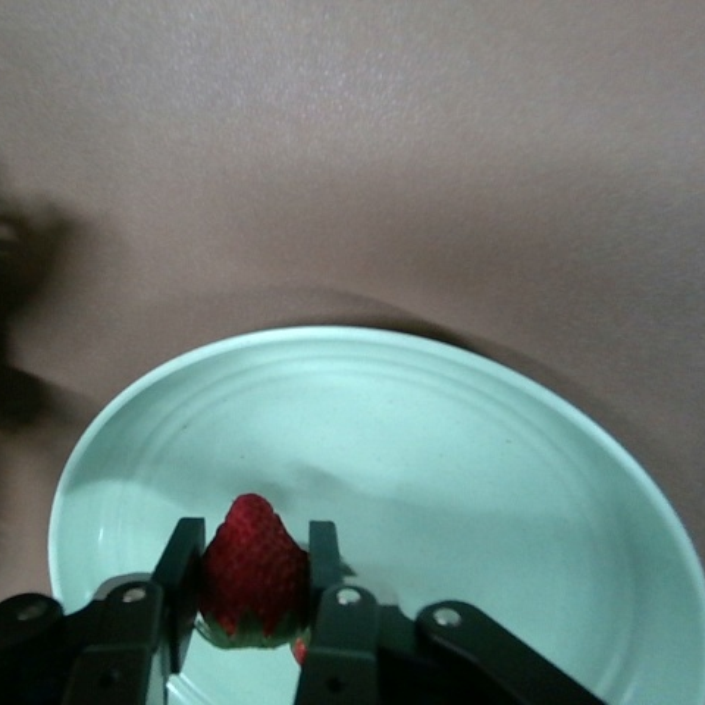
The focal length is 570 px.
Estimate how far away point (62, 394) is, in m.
0.20
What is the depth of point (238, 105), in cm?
15.4
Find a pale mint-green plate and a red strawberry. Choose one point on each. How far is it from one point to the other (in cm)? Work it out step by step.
Pale mint-green plate: at (467, 485), depth ≈ 17.0 cm
Red strawberry: at (254, 569), depth ≈ 13.5 cm
Difference across the image ≈ 6.3 cm
Depth difference = 17.0 − 13.5 = 3.5 cm
Total distance = √(difference across the image² + depth difference²) = √(6.3² + 3.5²) = 7.2 cm
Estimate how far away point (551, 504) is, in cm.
16.4
